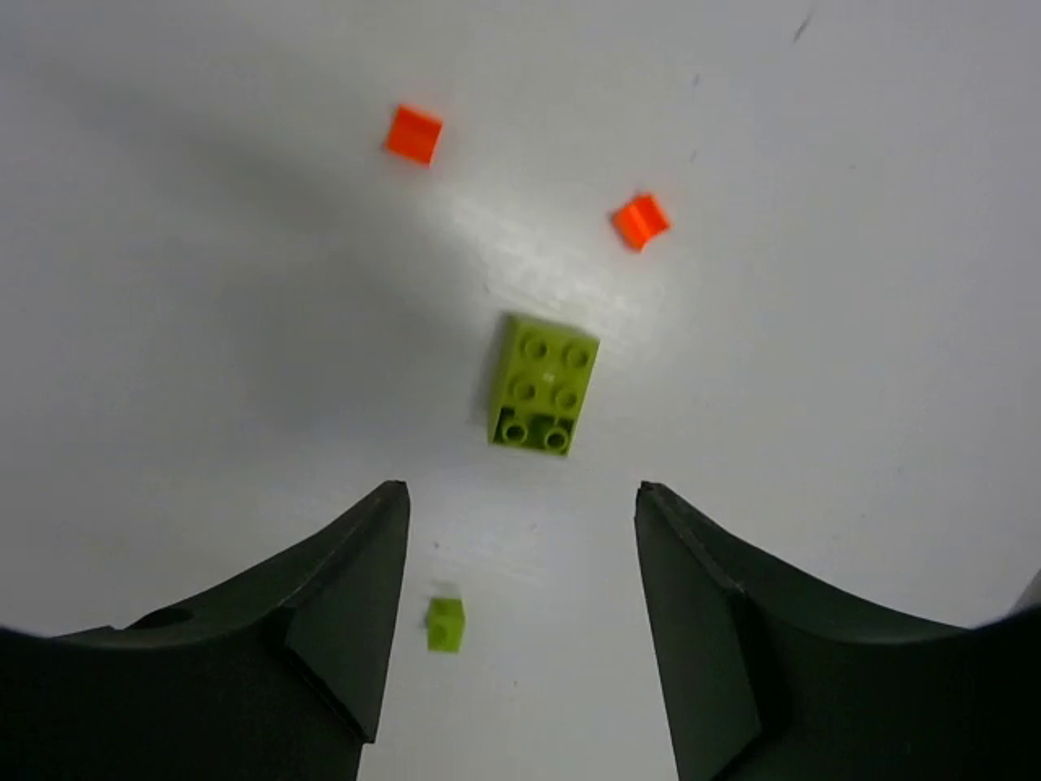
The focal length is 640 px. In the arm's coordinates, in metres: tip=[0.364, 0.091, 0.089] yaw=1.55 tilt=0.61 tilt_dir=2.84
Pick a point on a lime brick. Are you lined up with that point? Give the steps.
Lime brick: pixel (545, 383)
Spot straight below the gripper: (470, 382)
Offset right in the picture: about 0.026 m
Offset up in the picture: about 0.004 m
Picture right, in the arm's axes = (cos(yaw), sin(yaw)) = (cos(1.55), sin(1.55)) = (0.021, 1.000)
Picture up, in the arm's axes = (-sin(yaw), cos(yaw)) = (-1.000, 0.021)
Move = offset right * picture right + offset up * picture up = 0.026 * (0.021, 1.000) + 0.004 * (-1.000, 0.021) = (-0.003, 0.026) m
New position = tip + move = (0.364, 0.091) + (-0.003, 0.026) = (0.361, 0.117) m
Distance to move = sqrt((-0.003)^2 + 0.026^2) = 0.026 m
Lined up (within 0.02 m)? 0.026 >= 0.02, so no
